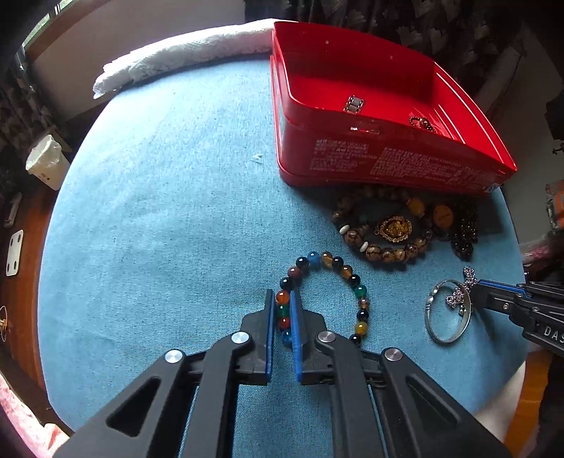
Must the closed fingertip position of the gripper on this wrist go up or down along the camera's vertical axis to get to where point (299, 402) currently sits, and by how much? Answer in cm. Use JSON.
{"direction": "down", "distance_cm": 6.4}

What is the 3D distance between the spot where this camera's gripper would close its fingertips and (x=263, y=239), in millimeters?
37

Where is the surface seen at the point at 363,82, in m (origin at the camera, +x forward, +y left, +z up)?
(0.224, -0.112, 0.216)

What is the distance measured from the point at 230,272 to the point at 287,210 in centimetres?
5.6

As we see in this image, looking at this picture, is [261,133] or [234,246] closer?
[234,246]

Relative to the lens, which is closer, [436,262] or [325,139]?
[325,139]

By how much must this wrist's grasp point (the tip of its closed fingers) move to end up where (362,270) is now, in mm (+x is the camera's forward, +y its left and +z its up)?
(5, -53, 14)

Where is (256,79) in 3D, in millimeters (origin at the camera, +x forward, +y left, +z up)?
(204, 31, 191)

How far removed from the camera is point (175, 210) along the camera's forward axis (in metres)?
0.14

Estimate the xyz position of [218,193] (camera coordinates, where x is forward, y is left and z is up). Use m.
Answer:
(0.147, 0.045, 0.033)

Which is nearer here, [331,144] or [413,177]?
[331,144]

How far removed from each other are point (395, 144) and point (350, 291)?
0.316 feet

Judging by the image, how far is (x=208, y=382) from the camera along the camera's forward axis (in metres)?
0.05

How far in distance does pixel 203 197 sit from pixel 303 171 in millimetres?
72

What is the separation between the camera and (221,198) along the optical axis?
14.6cm

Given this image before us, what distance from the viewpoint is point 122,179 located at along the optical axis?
0.15 m

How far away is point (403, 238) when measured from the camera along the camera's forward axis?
14.2cm

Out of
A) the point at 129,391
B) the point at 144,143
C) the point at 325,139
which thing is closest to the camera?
the point at 129,391

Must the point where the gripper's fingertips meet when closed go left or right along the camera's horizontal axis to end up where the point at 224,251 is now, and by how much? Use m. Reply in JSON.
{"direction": "left", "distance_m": 0.036}

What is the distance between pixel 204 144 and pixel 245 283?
0.396 ft

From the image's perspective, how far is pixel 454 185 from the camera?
0.15m

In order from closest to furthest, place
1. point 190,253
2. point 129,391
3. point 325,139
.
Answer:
point 129,391, point 325,139, point 190,253

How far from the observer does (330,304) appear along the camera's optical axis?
4.96 inches

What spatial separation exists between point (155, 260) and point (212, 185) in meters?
0.07

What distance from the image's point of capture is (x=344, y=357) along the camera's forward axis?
2.61 inches

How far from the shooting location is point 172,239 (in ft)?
0.44

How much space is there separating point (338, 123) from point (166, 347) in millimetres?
162
